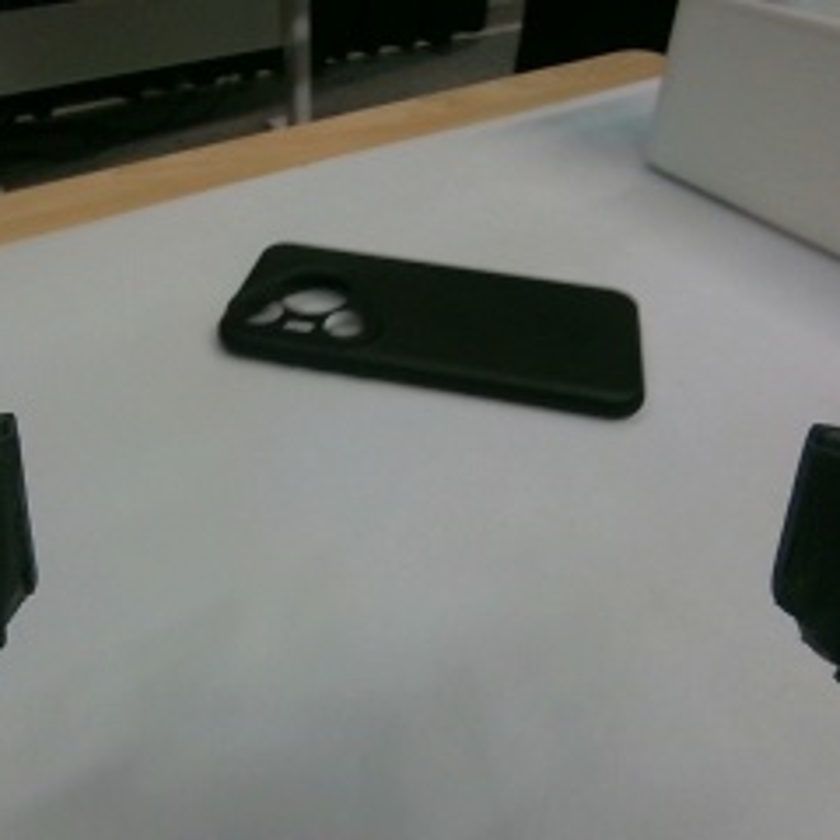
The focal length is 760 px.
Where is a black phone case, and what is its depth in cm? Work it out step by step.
Location: (505, 337)
Edge pixels: (241, 292), (638, 358)
Span in the image = sqrt((638 - 241)^2 + (358 - 292)^2) = 402 px
Physical span: about 15.9 cm
Depth = focal length * physical span / span in the image = 760 * 15.9 / 402 = 30.1 cm
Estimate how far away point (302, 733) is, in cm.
19.1
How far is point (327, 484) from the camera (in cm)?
25.3
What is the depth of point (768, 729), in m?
0.193
